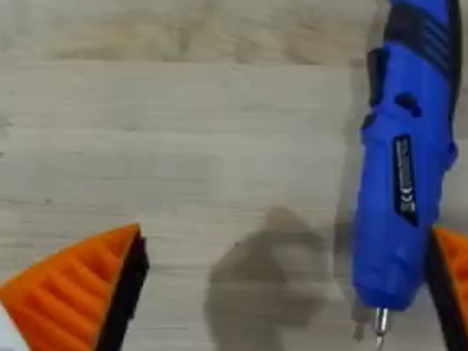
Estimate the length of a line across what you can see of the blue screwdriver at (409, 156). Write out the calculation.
Physical size ≈ 5.1 cm
Edges: (364, 153), (453, 160)
Size in the image = sqrt((453 - 364)^2 + (160 - 153)^2) = 89 px
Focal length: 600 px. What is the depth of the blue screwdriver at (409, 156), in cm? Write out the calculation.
Distance = focal length * physical size / size in the image = 600 * 5.1 / 89 = 34.4 cm
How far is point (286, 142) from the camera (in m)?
0.376
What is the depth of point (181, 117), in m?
0.381
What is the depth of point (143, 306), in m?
0.369
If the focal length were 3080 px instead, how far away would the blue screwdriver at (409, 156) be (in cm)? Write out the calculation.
Distance = focal length * physical size / size in the image = 3080 * 5.1 / 89 = 176.5 cm
